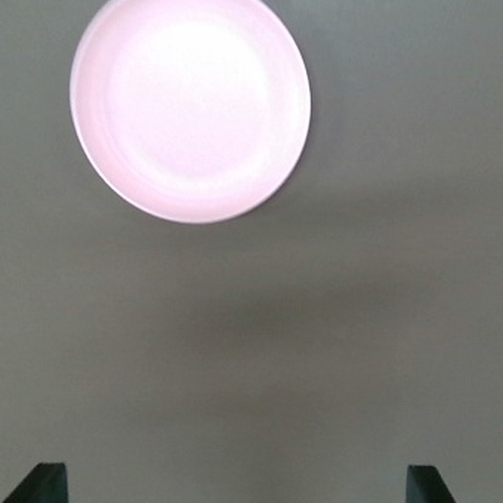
gripper move toward the pink plate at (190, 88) (metres): left: 0.06, up: 0.18, forward: 0.33
